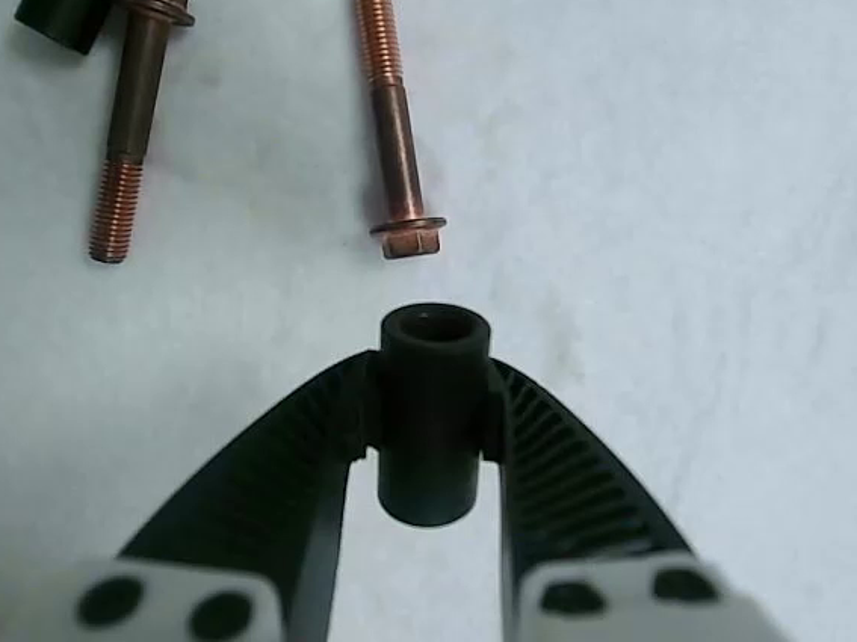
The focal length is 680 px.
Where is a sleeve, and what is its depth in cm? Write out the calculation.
Pixel: (433, 446)
Edge pixels: (438, 304), (438, 526)
Span in the image = 526 - 304 = 222 px
Actual span: about 4.5 cm
Distance = focal length * actual span / span in the image = 680 * 4.5 / 222 = 13.8 cm
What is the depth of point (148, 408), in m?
0.190
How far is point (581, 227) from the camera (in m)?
0.195
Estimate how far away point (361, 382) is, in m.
0.126
